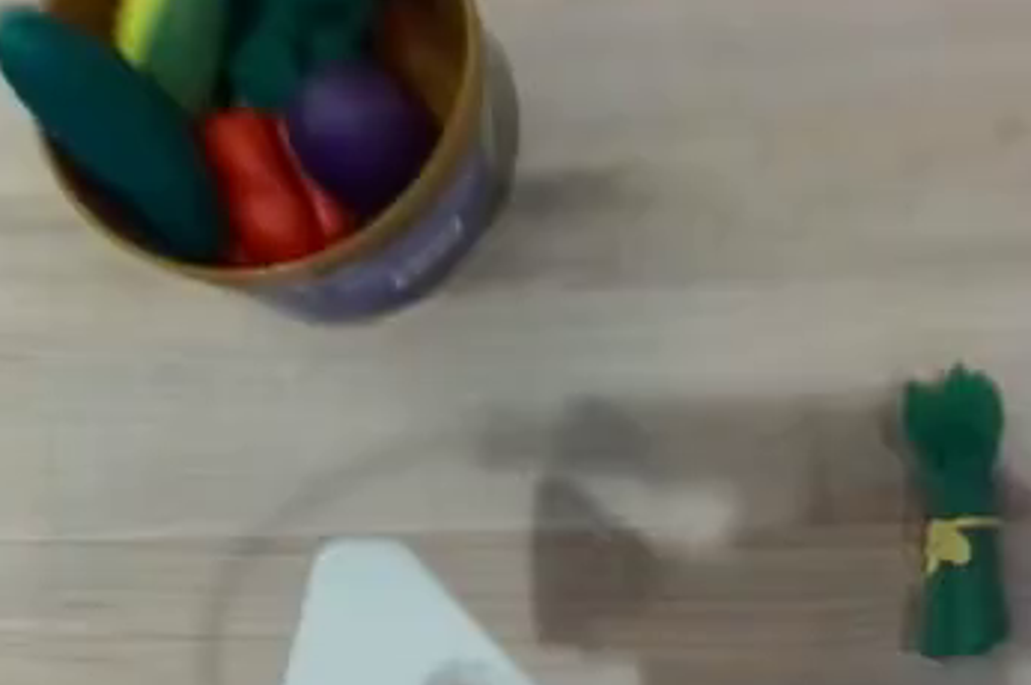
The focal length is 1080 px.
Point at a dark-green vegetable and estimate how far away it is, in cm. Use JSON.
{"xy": [955, 513], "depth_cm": 38.9}
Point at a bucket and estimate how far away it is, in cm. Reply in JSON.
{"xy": [266, 96], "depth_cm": 39.2}
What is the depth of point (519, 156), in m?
0.45
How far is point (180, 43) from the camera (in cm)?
38.0
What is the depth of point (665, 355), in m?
0.43
